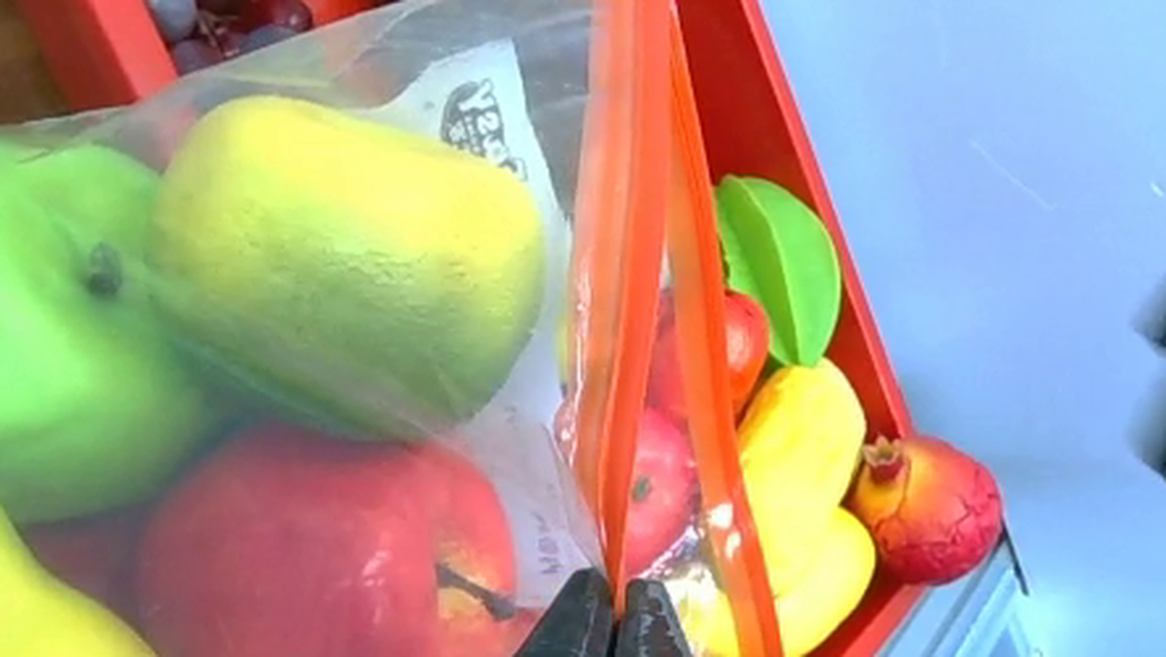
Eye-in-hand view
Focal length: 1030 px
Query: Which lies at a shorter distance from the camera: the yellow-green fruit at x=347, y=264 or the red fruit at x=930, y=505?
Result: The yellow-green fruit, I think.
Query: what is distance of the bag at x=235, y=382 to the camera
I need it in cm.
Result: 18.5cm, roughly.
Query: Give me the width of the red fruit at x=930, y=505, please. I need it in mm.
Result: 58mm
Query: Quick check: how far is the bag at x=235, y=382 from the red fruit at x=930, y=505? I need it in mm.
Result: Around 322mm, point to point.
